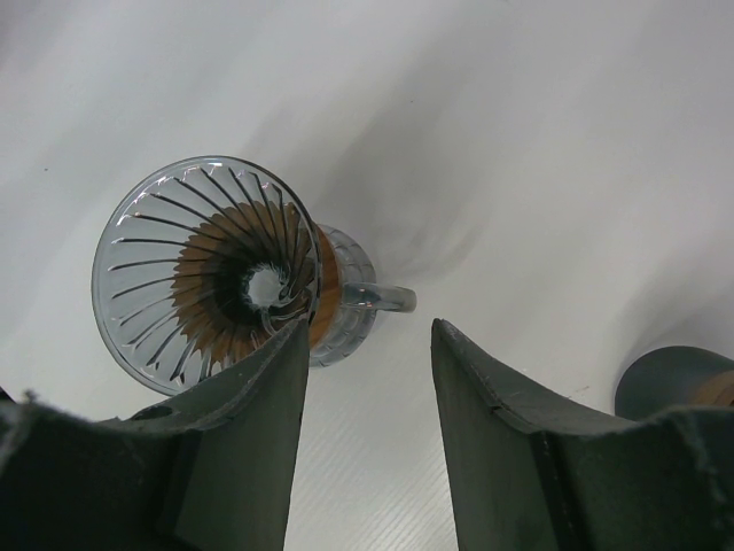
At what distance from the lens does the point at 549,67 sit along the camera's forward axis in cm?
34.7

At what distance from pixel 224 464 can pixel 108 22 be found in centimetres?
48.6

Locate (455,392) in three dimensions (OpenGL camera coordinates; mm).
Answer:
(20, -27, -107)

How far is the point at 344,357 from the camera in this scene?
0.342m

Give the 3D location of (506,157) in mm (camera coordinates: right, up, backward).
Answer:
(103, 93, -345)

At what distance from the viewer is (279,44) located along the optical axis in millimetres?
383

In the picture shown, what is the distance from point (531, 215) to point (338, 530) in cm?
27.8

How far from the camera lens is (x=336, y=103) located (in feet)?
1.213

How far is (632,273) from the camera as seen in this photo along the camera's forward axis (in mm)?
324

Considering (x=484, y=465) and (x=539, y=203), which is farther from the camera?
(x=539, y=203)

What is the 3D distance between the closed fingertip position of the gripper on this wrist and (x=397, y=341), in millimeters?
196

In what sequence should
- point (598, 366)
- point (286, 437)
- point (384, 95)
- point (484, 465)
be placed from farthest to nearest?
point (384, 95), point (598, 366), point (286, 437), point (484, 465)

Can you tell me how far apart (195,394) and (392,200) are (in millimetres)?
286

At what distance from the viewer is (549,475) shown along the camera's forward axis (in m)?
0.053

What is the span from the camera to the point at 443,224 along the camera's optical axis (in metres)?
0.347

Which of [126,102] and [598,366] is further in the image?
[126,102]

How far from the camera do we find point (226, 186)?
21.5 centimetres

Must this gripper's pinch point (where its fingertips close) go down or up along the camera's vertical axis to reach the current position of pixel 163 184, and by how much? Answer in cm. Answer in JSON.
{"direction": "up", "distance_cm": 6.1}

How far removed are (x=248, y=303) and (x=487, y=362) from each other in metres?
0.190

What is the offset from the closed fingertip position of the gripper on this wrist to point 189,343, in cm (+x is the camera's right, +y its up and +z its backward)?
(-9.2, -1.6, -7.8)

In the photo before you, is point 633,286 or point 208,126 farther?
point 208,126

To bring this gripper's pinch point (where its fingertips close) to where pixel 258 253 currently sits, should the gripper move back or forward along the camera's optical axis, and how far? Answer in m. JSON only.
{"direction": "forward", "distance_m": 0.112}

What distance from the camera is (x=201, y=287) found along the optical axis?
251mm

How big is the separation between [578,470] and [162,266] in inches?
8.93

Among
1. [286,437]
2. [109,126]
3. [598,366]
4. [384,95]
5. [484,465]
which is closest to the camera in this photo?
[484,465]

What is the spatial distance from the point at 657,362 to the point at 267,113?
1.158 ft

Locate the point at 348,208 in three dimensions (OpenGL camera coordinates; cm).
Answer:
(-1.9, 5.6, -36.0)
